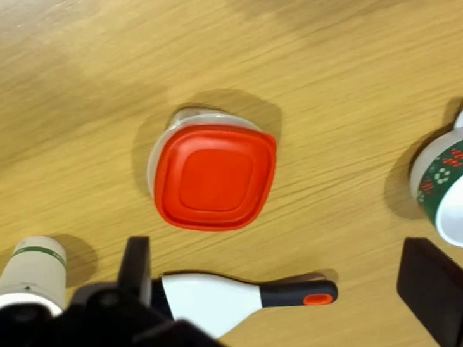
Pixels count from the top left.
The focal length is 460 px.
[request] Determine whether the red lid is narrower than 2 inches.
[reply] no
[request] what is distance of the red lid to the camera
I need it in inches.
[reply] 17.6 inches
